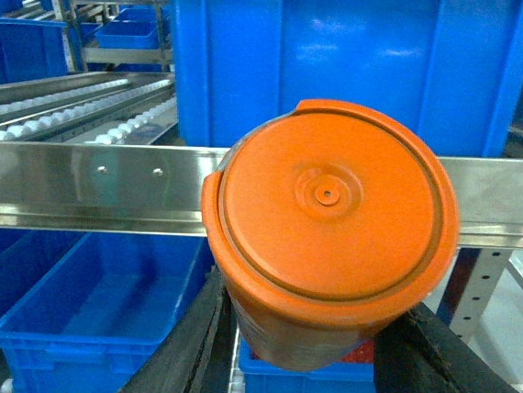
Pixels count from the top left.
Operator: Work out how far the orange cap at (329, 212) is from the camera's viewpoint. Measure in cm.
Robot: Close to 6.3 cm.
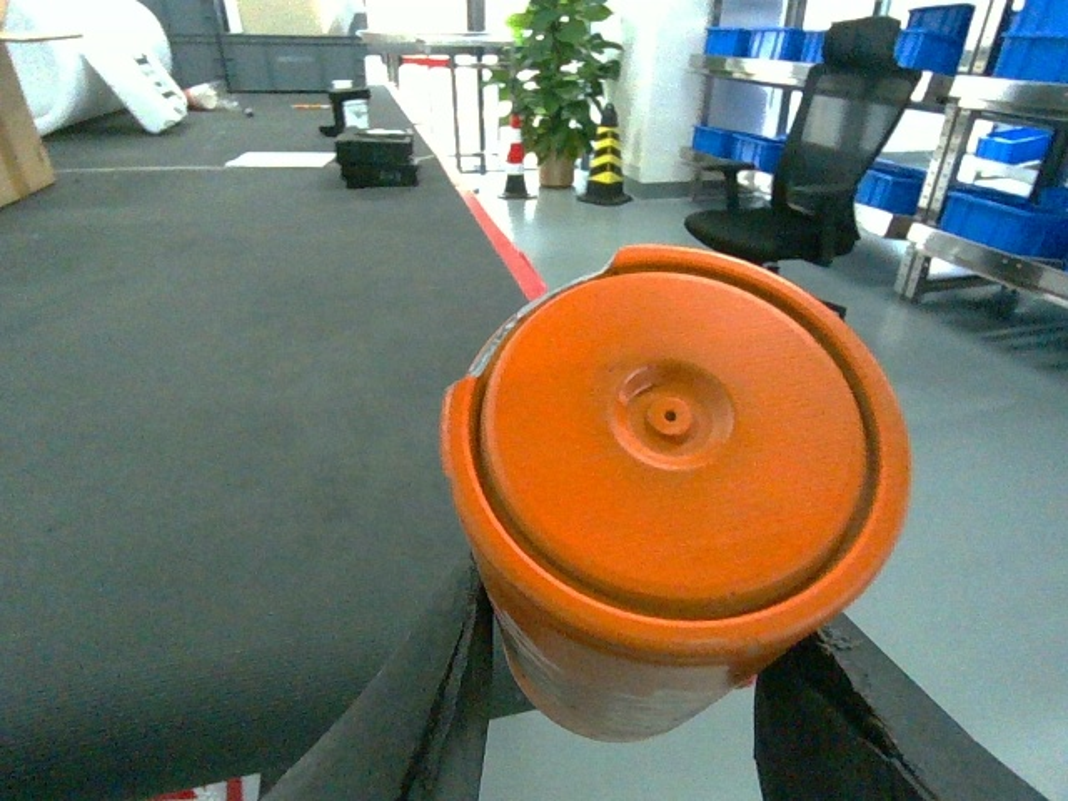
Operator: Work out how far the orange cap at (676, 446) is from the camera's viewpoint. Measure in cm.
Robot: Close to 6.7 cm.
